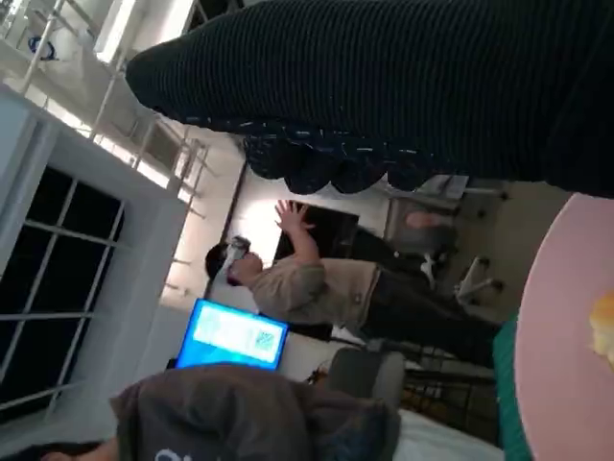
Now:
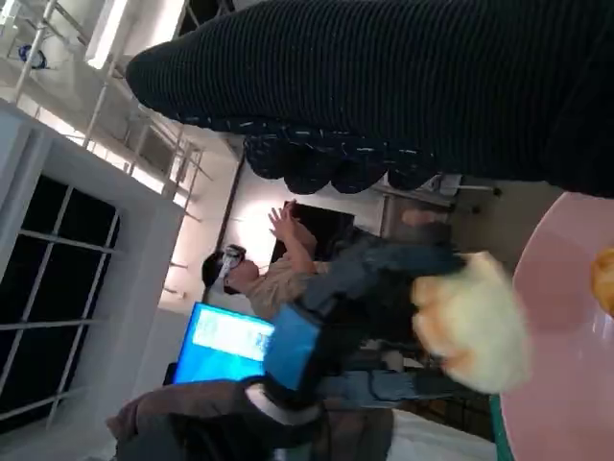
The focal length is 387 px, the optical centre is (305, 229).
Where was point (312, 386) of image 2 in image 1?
moved
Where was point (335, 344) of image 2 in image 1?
moved
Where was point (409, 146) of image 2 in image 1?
on the gripper
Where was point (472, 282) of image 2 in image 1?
moved
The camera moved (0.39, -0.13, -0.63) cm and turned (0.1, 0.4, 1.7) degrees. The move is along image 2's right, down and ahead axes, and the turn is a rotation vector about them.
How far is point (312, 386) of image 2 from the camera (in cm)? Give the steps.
Match in image 1: it moved, so can't triangulate
Depth ≈ 20.7 cm
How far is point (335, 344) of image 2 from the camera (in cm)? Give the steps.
Match in image 1: it moved, so can't triangulate
Depth ≈ 20.7 cm
